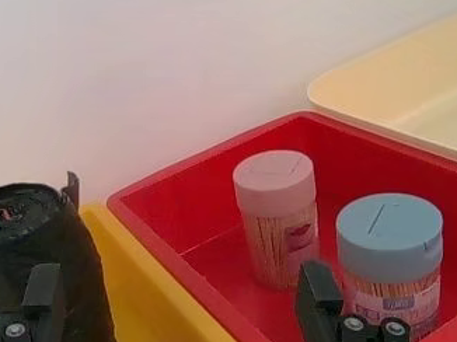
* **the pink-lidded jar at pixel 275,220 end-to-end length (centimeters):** 9.0
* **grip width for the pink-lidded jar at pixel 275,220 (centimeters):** 4.7
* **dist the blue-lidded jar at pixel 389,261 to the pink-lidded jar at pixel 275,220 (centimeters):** 9.2
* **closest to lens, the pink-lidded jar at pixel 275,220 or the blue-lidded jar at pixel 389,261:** blue-lidded jar
